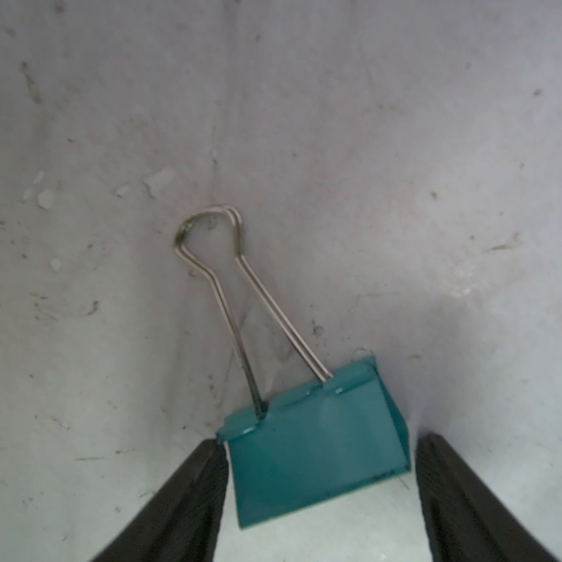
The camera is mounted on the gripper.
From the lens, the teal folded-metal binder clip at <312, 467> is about 85 mm away.
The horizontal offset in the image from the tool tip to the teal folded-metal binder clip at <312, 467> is 2 mm to the left.
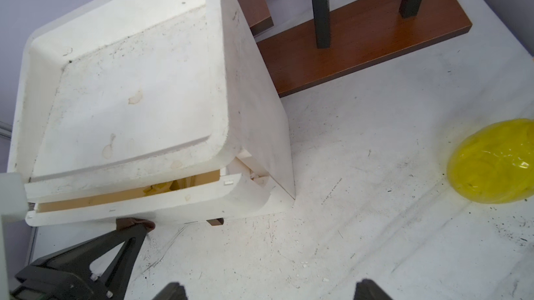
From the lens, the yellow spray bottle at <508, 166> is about 238 mm away.
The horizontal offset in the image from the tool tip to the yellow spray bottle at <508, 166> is 261 mm to the right.
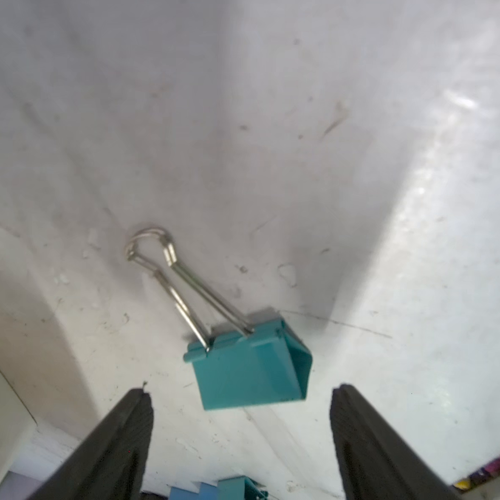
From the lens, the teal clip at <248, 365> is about 114 mm away.
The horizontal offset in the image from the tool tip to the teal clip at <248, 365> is 3 mm to the right.
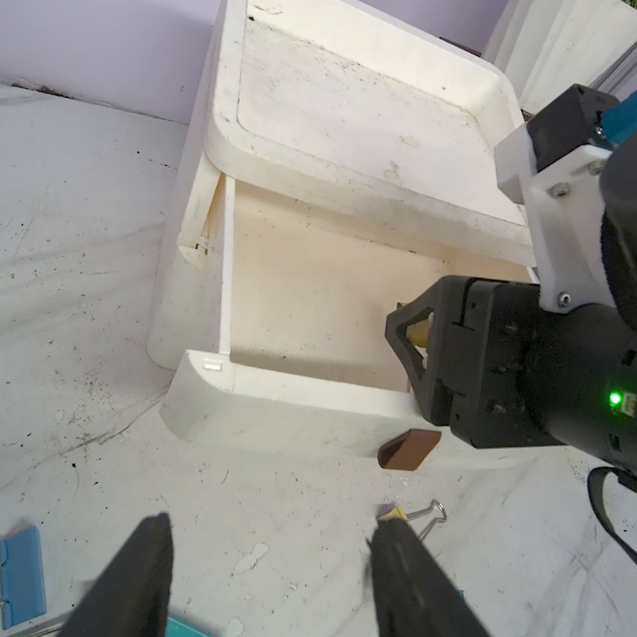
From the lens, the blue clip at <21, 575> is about 298 mm away.
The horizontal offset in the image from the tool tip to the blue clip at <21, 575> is 175 mm to the left.
